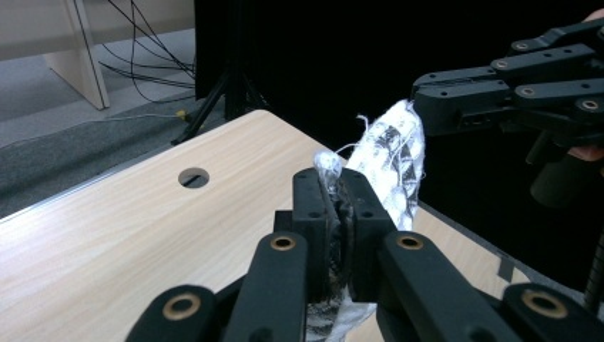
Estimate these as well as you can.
Operator: Camera distance of point x=64, y=187? Answer in cm.
Robot: 119.6 centimetres
Operator: So how far away from us is point x=218, y=250 in this picture? Answer in cm.
Robot: 42.3 centimetres
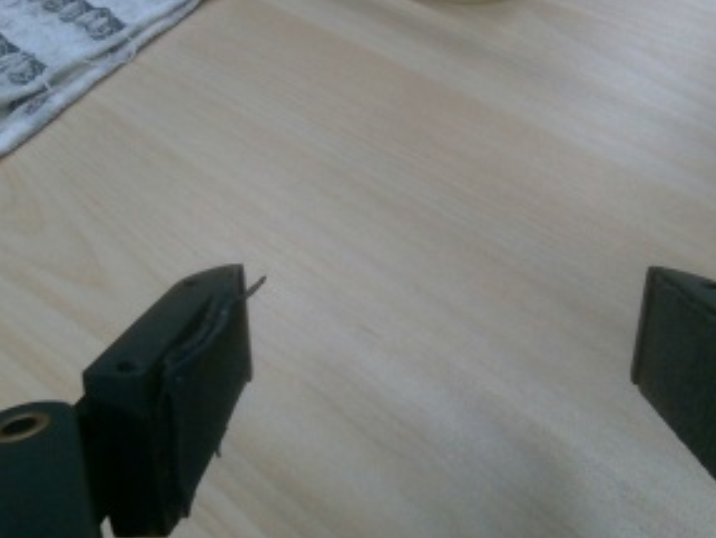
Operator: Camera distance of point x=179, y=242? Answer in cm.
Robot: 16.6 centimetres
Operator: So how far away from us is point x=340, y=481 in this picture? Answer in cm.
Robot: 12.8 centimetres
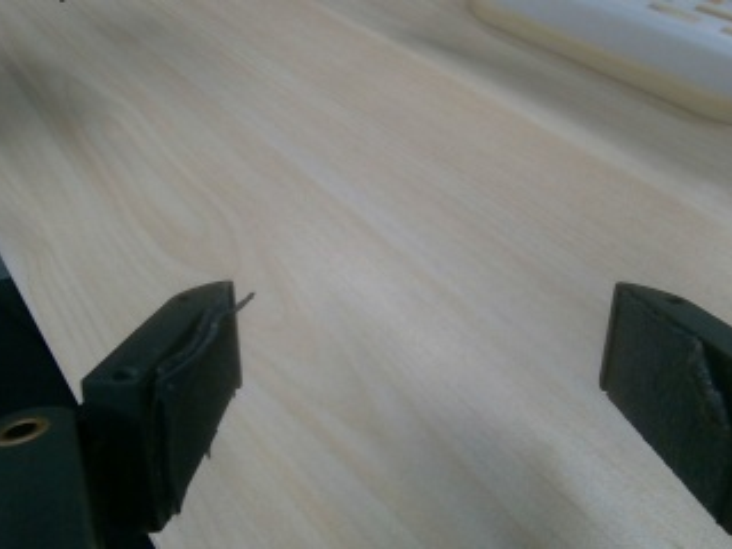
Operator: Camera distance of point x=540, y=94? Answer in cm.
Robot: 20.6 centimetres
Operator: So how far away from us is point x=545, y=170 in this picture? Answer in cm.
Robot: 18.3 centimetres
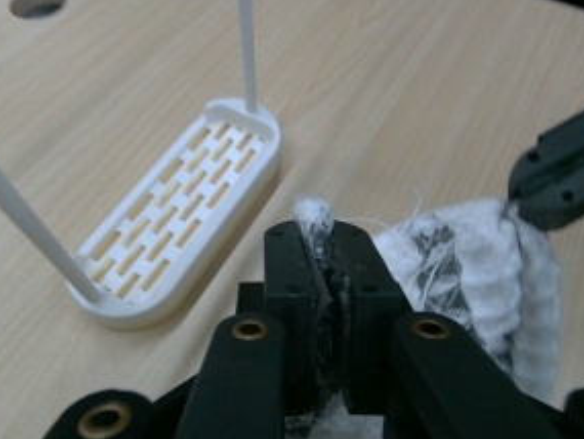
Operator: Camera distance of point x=523, y=35? Answer in cm.
Robot: 39.5 centimetres
Operator: So how far away from us is point x=150, y=413 in this picture? Answer in cm.
Robot: 5.7 centimetres
